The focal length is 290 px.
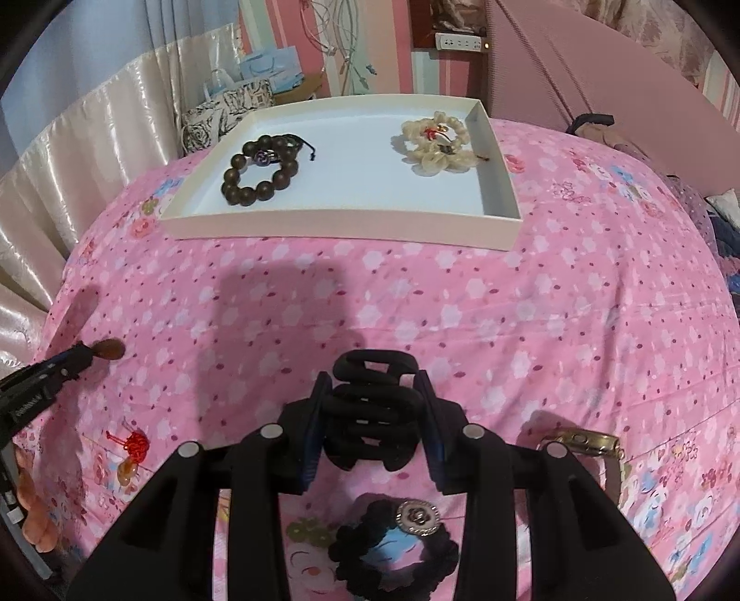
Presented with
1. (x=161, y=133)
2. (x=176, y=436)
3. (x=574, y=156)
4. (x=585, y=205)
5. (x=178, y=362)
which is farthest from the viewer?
(x=161, y=133)

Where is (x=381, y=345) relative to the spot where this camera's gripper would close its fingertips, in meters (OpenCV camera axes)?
(0.005, -0.011, 0.042)

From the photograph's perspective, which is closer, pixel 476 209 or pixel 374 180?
pixel 476 209

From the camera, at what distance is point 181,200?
0.820ft

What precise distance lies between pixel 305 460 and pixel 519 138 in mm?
375

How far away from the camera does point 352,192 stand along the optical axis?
24.6 centimetres

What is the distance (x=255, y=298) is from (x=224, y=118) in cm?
58.7

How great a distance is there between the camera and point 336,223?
204mm

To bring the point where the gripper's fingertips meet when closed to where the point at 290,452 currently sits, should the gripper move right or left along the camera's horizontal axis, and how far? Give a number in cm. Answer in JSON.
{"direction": "left", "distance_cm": 2.3}

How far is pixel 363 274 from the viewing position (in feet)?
0.655

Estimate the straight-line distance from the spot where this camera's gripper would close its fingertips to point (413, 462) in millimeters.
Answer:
52

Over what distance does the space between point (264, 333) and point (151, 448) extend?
0.131m

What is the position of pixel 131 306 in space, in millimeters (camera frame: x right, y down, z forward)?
(-241, 3, 211)

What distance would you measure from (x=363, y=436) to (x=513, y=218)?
17.7 centimetres

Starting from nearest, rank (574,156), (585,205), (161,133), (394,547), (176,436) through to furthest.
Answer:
(394,547) → (176,436) → (585,205) → (574,156) → (161,133)

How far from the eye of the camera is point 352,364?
9.8 cm

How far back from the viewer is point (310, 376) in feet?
0.542

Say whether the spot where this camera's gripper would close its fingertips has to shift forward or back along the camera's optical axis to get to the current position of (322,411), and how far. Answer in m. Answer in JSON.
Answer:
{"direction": "back", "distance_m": 0.042}

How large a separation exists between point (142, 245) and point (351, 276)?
10.38 inches

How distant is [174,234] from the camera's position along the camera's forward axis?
0.241 metres

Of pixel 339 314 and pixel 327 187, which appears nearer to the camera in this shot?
pixel 339 314

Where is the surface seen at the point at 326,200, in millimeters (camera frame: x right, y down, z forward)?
(-40, -93, 245)

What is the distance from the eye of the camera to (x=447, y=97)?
28.6 centimetres

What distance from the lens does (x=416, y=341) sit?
0.170 meters

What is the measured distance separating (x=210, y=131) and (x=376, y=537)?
30.47 inches

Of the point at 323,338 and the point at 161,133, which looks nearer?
the point at 323,338

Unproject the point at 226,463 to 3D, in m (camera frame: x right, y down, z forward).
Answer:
(-0.040, 0.045, 0.063)
